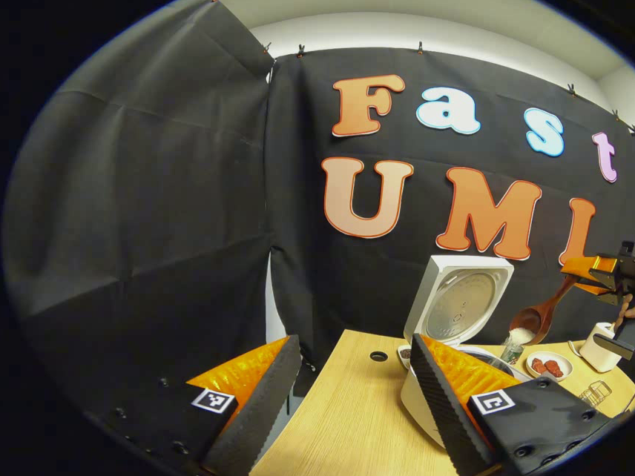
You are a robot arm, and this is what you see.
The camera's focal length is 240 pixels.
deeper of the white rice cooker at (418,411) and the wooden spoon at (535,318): The white rice cooker
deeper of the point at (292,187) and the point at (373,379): The point at (292,187)
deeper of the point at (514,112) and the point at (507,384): The point at (514,112)
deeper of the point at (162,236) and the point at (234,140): The point at (234,140)
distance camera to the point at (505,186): 60.3 centimetres
